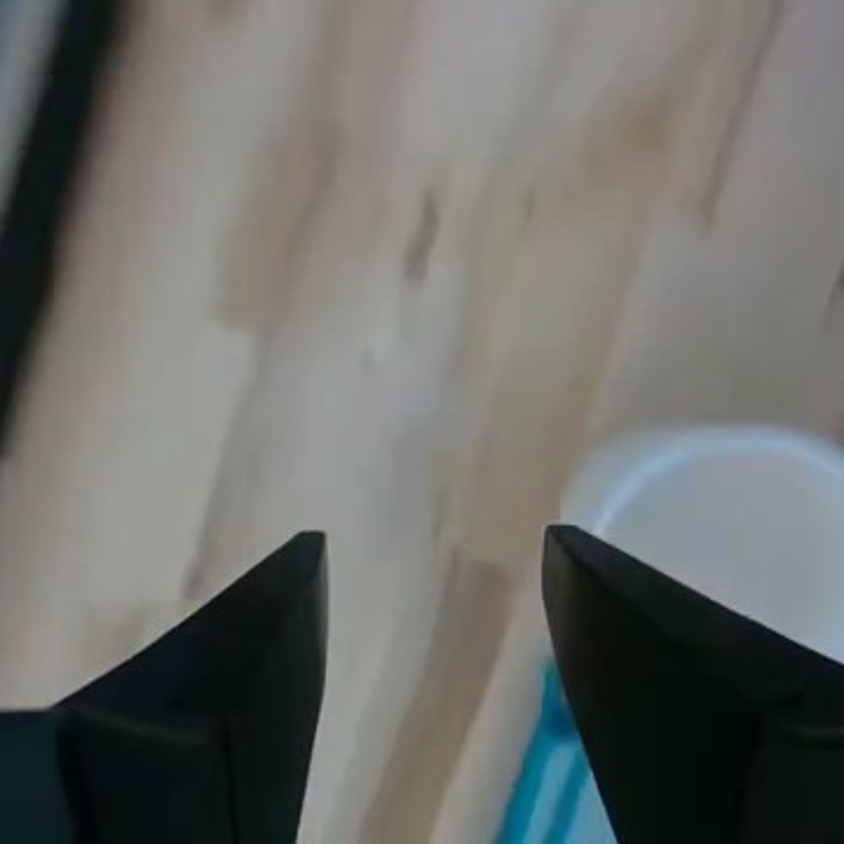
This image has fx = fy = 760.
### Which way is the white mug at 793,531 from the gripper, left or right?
right

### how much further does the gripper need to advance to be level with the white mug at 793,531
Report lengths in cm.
9.1 cm

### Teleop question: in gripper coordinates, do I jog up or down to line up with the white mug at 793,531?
down

